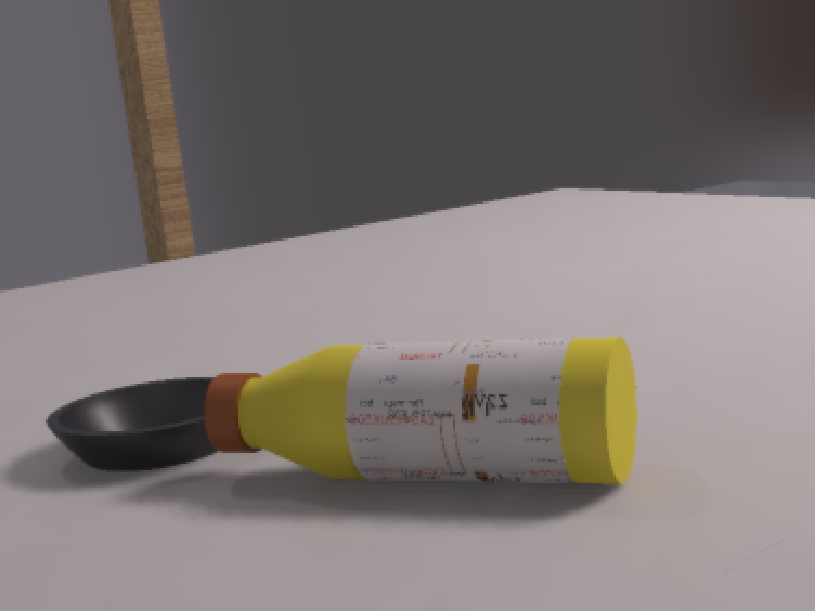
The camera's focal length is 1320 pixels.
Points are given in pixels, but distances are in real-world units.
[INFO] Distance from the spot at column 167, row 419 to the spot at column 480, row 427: 8 in
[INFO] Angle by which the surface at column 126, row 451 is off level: 55 degrees
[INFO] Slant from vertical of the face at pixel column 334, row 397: 28 degrees
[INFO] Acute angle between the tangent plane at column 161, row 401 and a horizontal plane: 56 degrees
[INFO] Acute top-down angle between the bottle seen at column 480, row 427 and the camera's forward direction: 69 degrees
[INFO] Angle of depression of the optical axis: 11 degrees
